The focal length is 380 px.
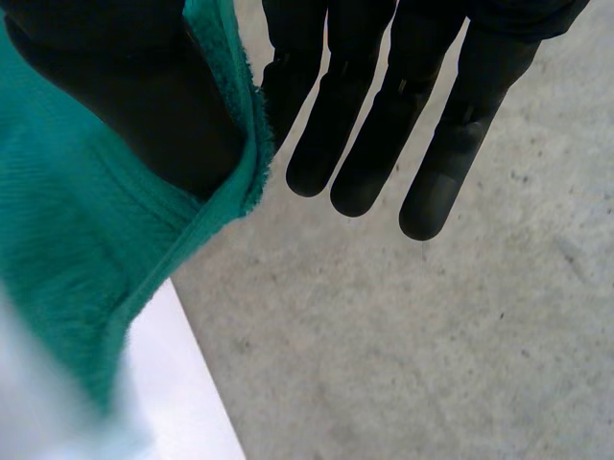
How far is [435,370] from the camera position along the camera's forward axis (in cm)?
54.2

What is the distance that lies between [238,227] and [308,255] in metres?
0.132

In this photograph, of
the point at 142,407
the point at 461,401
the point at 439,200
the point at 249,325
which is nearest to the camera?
the point at 439,200

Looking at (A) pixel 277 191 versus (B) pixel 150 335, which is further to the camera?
(A) pixel 277 191

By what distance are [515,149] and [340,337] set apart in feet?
1.261

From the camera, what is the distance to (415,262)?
56.8 centimetres

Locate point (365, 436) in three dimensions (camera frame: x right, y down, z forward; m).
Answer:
(0.091, 0.312, 0.557)

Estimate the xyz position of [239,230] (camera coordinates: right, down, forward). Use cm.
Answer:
(-10.9, 0.6, 64.6)

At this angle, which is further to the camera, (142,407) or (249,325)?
(249,325)

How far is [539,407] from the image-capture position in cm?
50.5

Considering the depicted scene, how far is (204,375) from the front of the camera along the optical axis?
60.7 centimetres

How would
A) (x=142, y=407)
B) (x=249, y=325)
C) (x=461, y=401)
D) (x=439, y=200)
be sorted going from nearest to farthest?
(x=439, y=200)
(x=142, y=407)
(x=461, y=401)
(x=249, y=325)

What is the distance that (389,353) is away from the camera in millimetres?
561

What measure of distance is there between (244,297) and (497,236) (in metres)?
0.402

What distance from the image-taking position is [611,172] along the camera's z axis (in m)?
0.520

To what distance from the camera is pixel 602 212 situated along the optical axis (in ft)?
1.695

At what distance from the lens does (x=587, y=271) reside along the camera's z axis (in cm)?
51.1

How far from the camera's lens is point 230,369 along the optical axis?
24.39 inches

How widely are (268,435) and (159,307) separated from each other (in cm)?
26.5

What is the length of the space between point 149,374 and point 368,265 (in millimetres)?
344

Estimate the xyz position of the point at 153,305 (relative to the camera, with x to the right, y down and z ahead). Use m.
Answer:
(-0.229, 0.120, 0.577)

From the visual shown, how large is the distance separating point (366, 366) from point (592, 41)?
58.4 centimetres

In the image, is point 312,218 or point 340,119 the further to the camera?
point 312,218
